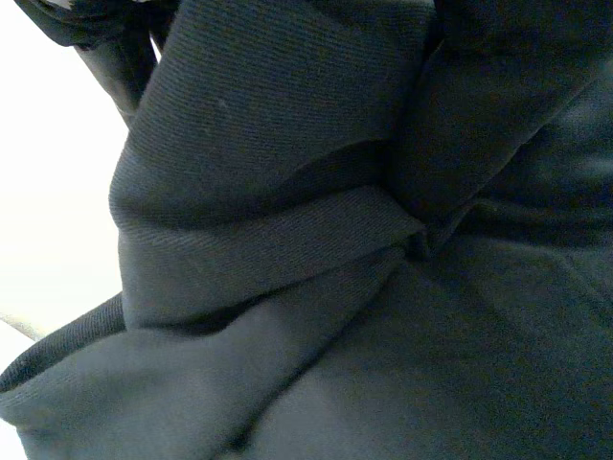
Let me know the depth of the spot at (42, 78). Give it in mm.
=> 415 millimetres
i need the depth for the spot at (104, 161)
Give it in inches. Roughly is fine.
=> 17 inches
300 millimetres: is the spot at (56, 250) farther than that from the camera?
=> yep
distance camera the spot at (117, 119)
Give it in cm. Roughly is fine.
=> 43 centimetres
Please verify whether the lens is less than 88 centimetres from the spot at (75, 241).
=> yep
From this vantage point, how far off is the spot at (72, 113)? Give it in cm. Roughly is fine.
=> 42 centimetres
